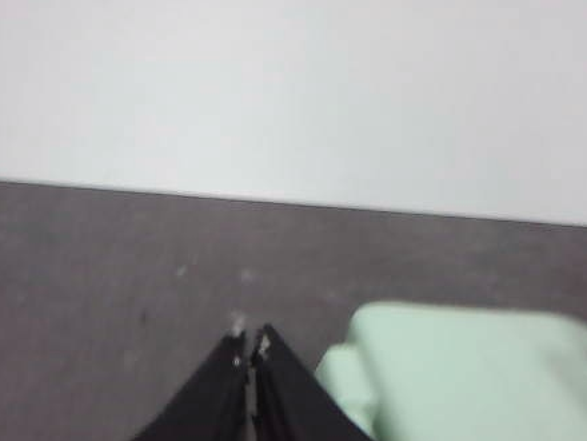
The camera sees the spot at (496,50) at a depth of 726 millimeters.
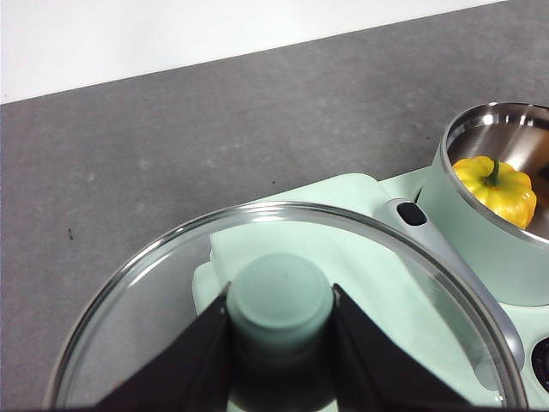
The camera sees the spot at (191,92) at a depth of 586 millimeters.
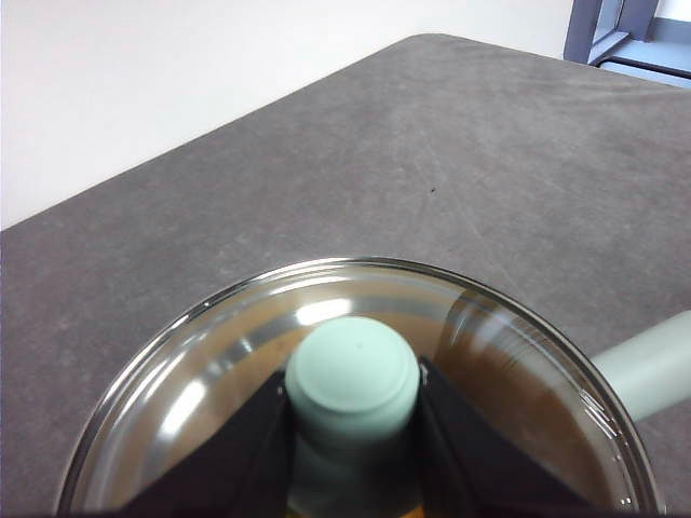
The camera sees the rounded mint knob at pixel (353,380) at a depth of 104 millimeters.
